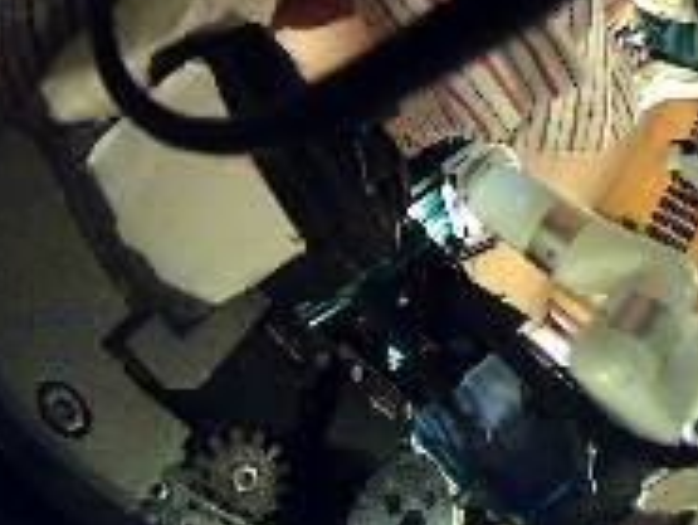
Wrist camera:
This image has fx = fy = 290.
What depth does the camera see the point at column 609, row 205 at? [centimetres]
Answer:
338.2
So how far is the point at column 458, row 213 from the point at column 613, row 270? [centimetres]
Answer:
21.7
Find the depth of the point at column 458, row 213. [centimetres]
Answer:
39.2
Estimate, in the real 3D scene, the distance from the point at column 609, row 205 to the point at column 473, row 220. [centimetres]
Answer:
482.7
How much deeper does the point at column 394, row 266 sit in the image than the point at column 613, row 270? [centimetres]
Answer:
20.0
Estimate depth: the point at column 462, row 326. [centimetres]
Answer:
44.0
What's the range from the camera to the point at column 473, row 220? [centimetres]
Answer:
41.9
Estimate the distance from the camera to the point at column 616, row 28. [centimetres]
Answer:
36.9
